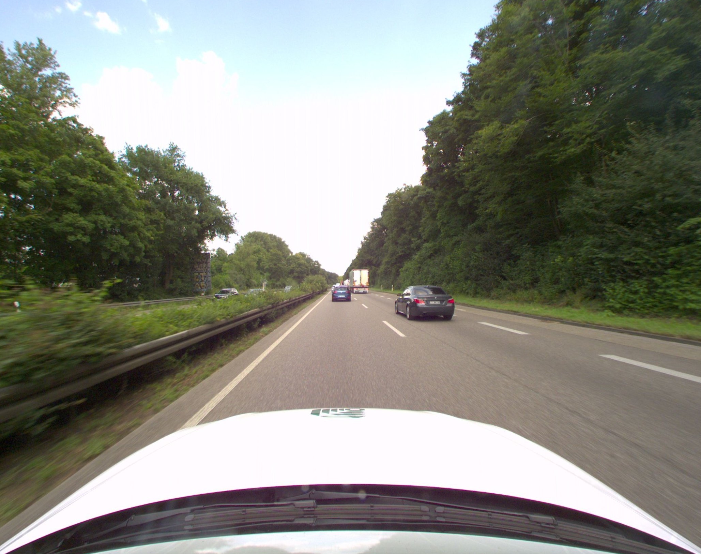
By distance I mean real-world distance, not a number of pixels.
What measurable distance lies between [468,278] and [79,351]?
29320 mm

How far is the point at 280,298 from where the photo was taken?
14.8m

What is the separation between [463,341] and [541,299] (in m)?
12.6

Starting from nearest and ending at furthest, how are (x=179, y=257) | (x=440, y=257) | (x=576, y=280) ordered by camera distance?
(x=576, y=280) → (x=179, y=257) → (x=440, y=257)

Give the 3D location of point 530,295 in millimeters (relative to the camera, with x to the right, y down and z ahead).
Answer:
(10647, 1080, 20347)

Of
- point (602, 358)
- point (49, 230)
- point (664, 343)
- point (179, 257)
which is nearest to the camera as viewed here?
point (602, 358)

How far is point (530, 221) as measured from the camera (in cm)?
2428

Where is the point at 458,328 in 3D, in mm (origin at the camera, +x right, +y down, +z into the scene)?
(3521, 1684, 11125)

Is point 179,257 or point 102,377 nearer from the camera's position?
point 102,377

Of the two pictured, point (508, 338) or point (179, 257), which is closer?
point (508, 338)

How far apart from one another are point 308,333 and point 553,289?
14.4m

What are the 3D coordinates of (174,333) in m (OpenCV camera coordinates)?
(-2.91, 0.92, 5.29)

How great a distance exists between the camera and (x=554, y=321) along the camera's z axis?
13206 millimetres

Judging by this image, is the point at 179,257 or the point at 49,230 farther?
the point at 179,257

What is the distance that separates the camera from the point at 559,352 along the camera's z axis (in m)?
7.28

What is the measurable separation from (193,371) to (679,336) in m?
11.4

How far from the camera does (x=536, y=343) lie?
326 inches

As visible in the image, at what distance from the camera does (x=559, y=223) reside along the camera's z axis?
24041mm

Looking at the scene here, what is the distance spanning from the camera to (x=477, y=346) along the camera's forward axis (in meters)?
7.97

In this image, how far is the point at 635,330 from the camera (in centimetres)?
999

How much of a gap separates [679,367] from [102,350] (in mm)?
8727

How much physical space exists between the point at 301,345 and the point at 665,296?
1276cm

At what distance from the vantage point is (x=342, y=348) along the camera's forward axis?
303 inches
